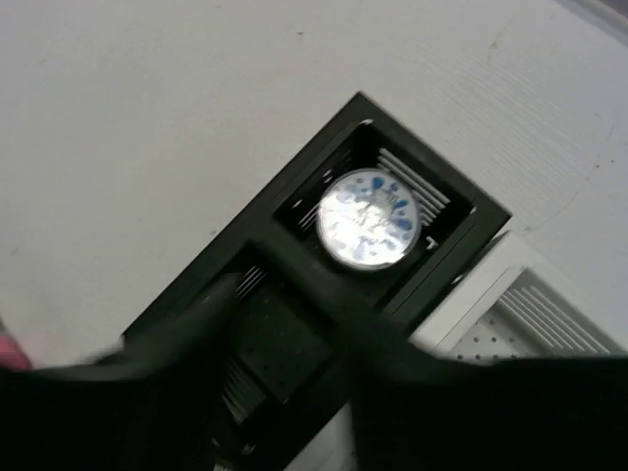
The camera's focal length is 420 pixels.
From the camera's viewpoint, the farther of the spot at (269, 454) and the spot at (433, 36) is the spot at (433, 36).
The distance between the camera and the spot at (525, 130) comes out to 14 inches.
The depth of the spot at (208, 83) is 15 inches.
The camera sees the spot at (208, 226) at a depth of 14 inches.
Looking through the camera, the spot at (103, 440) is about 4 inches away.
